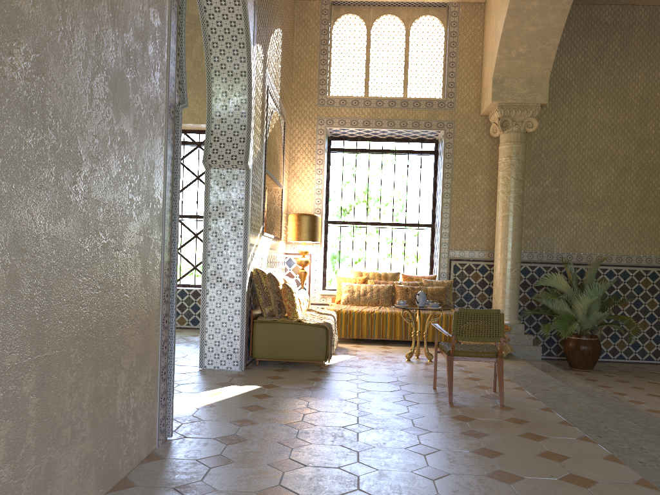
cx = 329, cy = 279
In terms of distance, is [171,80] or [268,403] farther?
[268,403]

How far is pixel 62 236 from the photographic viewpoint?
3.32 metres

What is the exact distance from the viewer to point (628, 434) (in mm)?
6114

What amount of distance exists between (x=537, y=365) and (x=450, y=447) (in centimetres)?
689

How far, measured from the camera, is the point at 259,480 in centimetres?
442

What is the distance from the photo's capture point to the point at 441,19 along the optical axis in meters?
13.7

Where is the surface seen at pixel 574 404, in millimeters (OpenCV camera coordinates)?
(3174, 1623, 7406)

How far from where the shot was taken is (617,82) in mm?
13312

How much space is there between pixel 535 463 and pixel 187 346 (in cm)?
762

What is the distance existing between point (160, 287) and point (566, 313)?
911 centimetres

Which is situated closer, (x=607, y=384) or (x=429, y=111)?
(x=607, y=384)

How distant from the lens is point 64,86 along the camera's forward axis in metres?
3.28

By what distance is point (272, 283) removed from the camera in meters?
9.33

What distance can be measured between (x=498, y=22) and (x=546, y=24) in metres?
1.00

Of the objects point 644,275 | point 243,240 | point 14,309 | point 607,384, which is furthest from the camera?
point 644,275

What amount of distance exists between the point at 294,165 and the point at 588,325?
7446mm

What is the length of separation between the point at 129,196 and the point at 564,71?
40.1 ft

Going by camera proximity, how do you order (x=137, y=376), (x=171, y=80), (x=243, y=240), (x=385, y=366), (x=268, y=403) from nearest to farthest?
(x=137, y=376) → (x=171, y=80) → (x=268, y=403) → (x=243, y=240) → (x=385, y=366)

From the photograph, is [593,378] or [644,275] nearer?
[593,378]

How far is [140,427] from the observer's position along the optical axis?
4674 mm

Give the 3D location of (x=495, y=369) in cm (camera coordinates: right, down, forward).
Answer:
(230, 126, 795)

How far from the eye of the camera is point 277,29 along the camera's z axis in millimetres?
11078

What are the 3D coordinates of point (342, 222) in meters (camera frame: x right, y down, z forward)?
(0.32, -1.45, 14.64)
